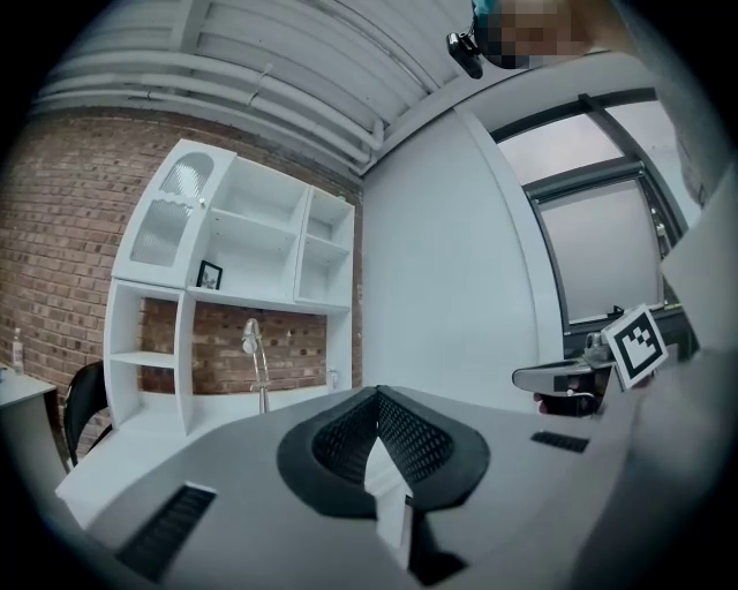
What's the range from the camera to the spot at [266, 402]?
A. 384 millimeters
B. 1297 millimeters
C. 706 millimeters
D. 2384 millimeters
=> A.
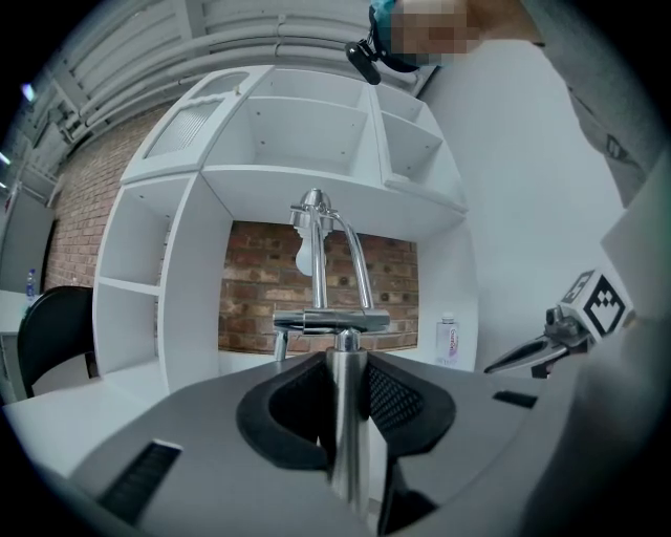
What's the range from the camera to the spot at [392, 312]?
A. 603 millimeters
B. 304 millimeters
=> A.
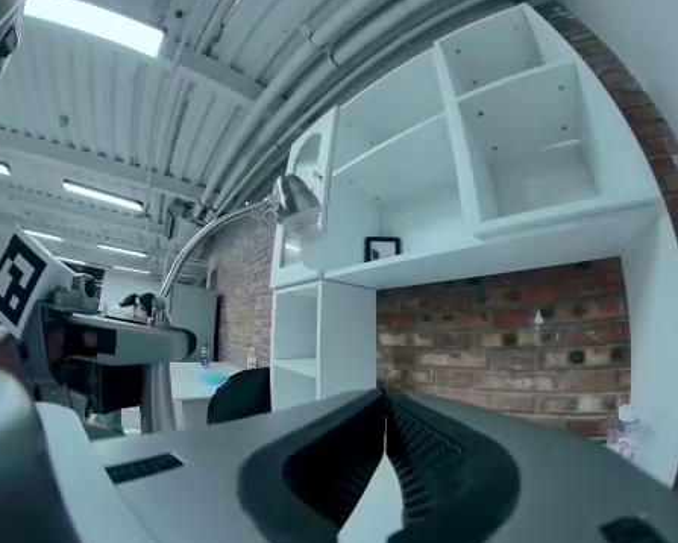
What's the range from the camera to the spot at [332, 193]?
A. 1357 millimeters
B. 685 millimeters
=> B.
